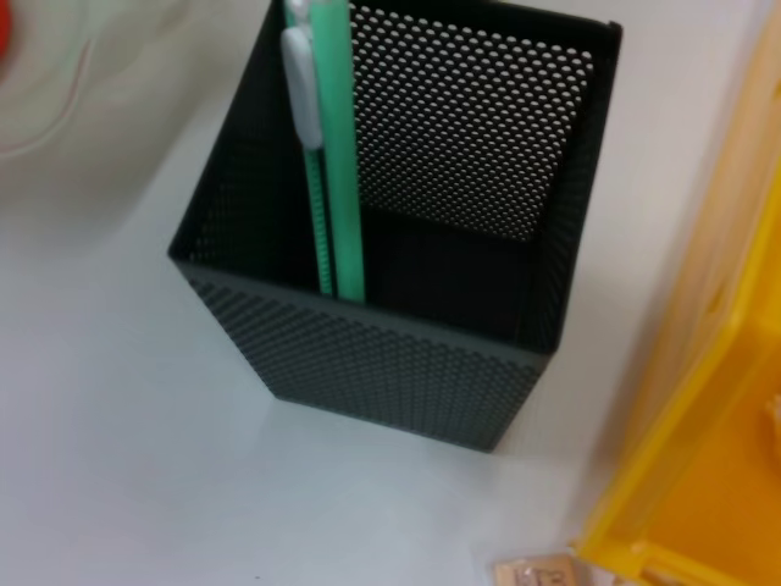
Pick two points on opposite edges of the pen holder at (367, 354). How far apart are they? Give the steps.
Real span: about 7.0 cm
Opposite edges: (206, 165), (579, 243)
Apparent span = sqrt((579 - 206)^2 + (243 - 165)^2) = 381 px
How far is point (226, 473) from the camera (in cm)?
22.5
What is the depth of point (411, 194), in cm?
23.2
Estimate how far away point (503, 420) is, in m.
0.180
